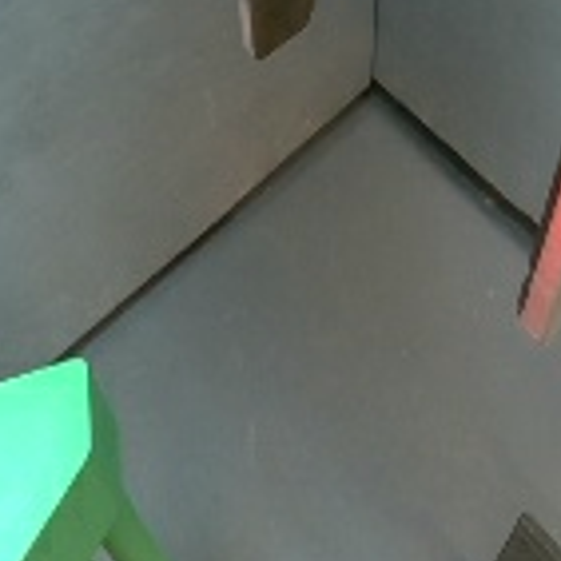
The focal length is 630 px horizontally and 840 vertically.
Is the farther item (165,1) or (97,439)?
(165,1)

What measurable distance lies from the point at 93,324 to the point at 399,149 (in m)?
0.195

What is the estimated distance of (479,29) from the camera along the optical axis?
1.155ft

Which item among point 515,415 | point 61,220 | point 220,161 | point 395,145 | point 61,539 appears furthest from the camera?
point 395,145

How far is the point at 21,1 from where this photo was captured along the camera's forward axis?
0.315 m

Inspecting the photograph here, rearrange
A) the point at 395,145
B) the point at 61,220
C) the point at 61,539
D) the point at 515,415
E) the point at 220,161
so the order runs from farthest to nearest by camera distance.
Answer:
the point at 395,145 → the point at 220,161 → the point at 61,220 → the point at 515,415 → the point at 61,539

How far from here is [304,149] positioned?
39.4 cm

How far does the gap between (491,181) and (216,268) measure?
0.163 m

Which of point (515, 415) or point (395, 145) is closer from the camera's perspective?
point (515, 415)

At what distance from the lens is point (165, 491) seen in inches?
11.98

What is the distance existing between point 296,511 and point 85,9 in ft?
0.705

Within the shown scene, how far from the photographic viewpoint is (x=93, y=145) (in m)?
0.335

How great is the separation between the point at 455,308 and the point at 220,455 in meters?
0.136

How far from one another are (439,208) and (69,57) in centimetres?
21.0

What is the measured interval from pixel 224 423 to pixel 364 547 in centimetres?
8.3

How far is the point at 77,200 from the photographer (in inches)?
13.14

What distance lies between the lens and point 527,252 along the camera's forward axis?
0.342 m

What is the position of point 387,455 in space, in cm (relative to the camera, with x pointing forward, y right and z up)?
(29.9, 5.2, -6.4)

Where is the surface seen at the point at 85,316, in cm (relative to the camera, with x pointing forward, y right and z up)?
(34.0, -10.1, -1.4)

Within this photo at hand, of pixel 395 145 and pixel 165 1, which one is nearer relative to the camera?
pixel 165 1

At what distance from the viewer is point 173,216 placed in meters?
0.354

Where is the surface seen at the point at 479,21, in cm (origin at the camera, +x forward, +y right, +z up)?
(35.1, 11.6, 11.4)

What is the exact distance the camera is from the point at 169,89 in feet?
1.141
